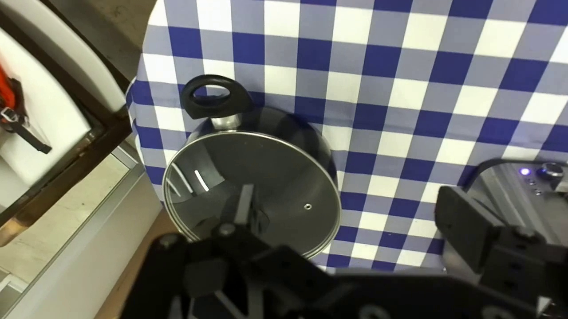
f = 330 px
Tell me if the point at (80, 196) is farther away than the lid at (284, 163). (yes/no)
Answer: Yes.
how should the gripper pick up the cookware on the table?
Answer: grip it by the black handle at its side and keep it level so the cover doesn't slide off.
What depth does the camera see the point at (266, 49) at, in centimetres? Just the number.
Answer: 43.5
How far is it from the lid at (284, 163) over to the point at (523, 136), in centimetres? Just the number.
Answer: 33.3
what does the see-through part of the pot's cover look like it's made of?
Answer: dark tinted glass
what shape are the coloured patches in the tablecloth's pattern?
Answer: squares
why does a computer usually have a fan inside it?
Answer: it blows hot air away from parts like the processor so they don't overheat.
